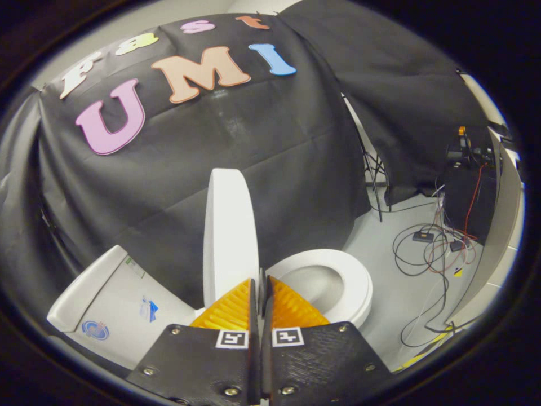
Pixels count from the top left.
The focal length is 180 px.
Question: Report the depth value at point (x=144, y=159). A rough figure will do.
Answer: approximately 0.55 meters

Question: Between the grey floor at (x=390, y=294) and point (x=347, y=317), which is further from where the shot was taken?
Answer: the grey floor at (x=390, y=294)

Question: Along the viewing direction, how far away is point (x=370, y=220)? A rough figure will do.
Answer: approximately 1.15 meters

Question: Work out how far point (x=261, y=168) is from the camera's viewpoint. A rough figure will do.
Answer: approximately 0.71 meters

